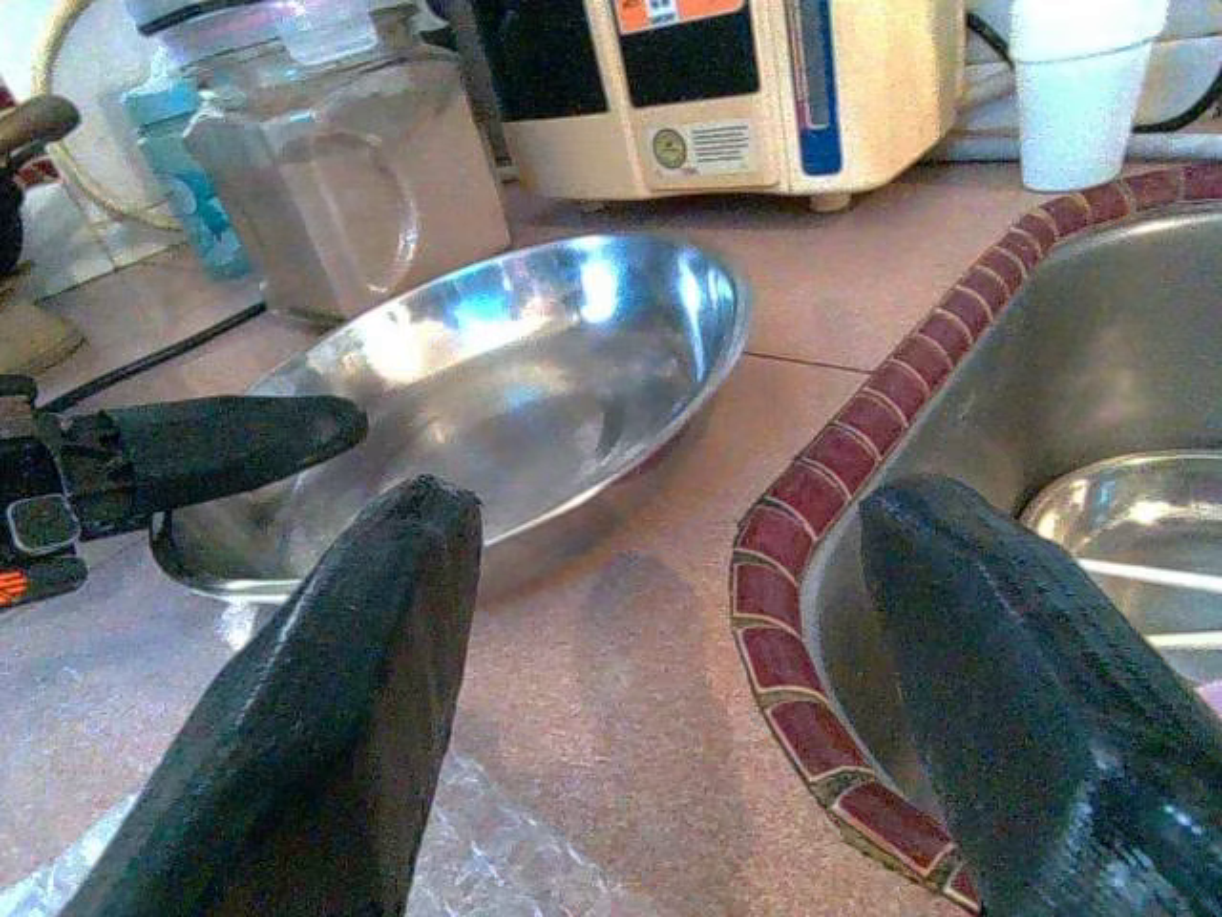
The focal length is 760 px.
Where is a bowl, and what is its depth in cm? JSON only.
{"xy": [516, 373], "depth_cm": 28.6}
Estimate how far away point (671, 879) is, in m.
0.124
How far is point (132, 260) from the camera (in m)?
0.678
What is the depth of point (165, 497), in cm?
20.2
